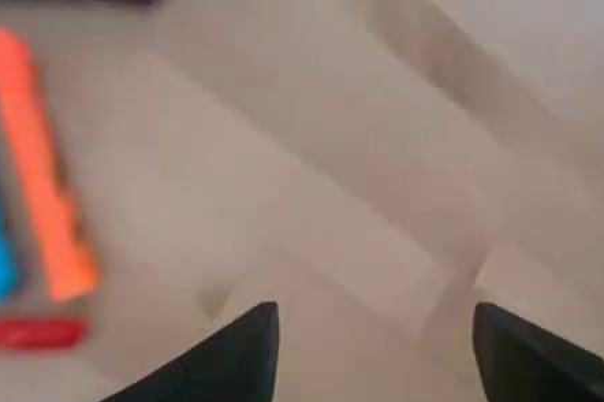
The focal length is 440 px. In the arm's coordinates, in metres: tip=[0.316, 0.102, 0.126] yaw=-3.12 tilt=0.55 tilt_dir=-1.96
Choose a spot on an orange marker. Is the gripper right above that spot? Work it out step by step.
Orange marker: at (37, 156)
Going straight down, the gripper lands at: (304, 311)
Gap right in the picture ≈ -0.124 m
Gap up in the picture ≈ 0.068 m
Picture right, in the arm's axes = (cos(yaw), sin(yaw)) = (cos(-3.12), sin(-3.12)) = (-1.000, -0.022)
Picture up, in the arm's axes = (-sin(yaw), cos(yaw)) = (0.022, -1.000)
Move = gap right × picture right + gap up × picture up = -0.124 × (-1.000, -0.022) + 0.068 × (0.022, -1.000) = (0.125, -0.065) m
New position = tip + move = (0.316, 0.102) + (0.125, -0.065) = (0.441, 0.037) m
Length of the move = √(0.125² + (-0.065)²) = 0.141 m
Lined up (within 0.02 m)? 0.141 ≥ 0.02, so no
